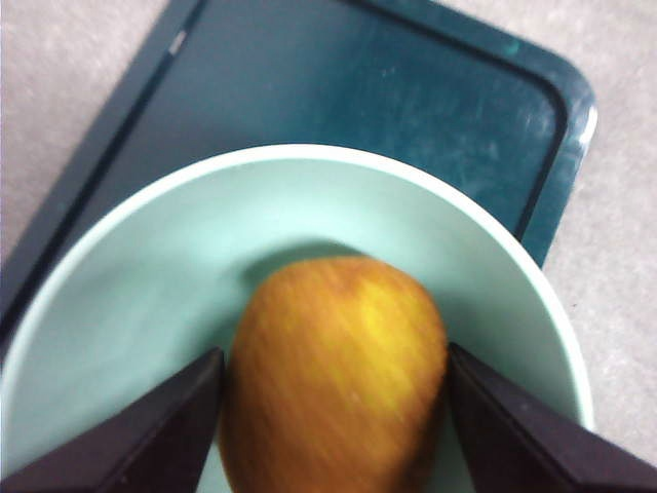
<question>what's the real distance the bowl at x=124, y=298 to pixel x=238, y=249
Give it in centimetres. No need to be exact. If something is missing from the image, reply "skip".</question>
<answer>Approx. 3 centimeters</answer>
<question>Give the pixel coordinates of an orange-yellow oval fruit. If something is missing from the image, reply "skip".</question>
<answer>x=334, y=375</answer>
